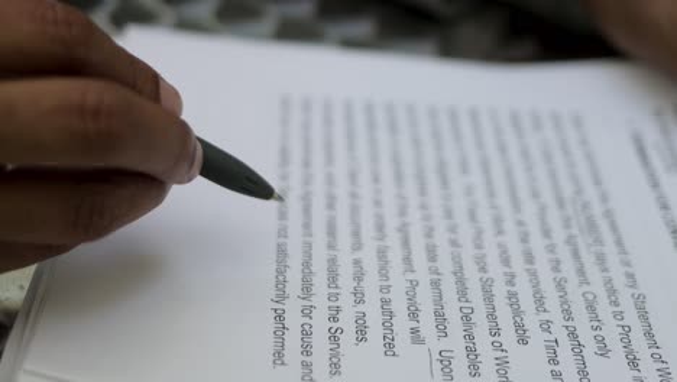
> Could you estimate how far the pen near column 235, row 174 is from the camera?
31.0 centimeters
